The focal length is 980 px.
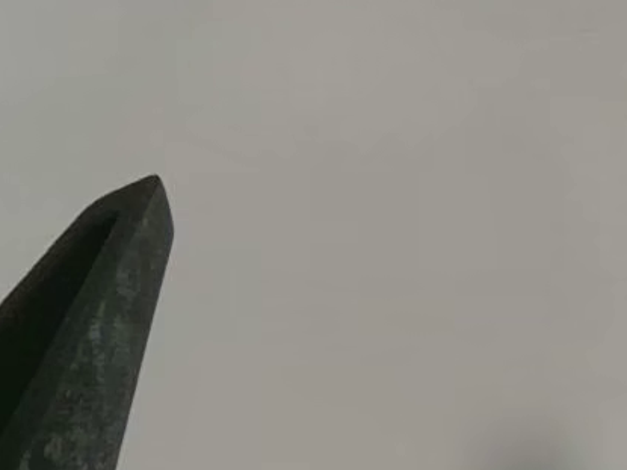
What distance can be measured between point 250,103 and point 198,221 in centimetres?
4.9

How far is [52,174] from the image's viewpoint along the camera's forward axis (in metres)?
0.274

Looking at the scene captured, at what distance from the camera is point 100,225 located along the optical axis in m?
0.113

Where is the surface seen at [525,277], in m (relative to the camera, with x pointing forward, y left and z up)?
(0.229, -0.051, -0.010)

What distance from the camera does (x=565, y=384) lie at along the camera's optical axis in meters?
0.206

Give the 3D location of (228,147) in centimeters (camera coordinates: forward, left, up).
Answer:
(27.5, 2.2, 2.4)

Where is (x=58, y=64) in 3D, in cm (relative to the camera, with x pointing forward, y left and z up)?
(31.2, 7.6, 5.2)

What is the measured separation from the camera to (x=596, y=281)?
225mm

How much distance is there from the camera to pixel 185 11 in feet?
1.074

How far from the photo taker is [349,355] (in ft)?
0.716

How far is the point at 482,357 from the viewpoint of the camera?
0.214 m

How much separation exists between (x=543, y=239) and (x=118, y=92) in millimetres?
135

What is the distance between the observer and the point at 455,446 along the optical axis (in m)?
0.198

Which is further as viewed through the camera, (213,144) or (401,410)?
(213,144)

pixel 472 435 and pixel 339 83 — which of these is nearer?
pixel 472 435

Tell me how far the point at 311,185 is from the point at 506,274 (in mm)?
60

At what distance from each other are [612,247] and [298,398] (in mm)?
85

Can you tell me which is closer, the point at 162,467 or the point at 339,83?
the point at 162,467

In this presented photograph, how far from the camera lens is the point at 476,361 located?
213 mm

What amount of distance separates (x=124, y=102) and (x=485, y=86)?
10.5cm
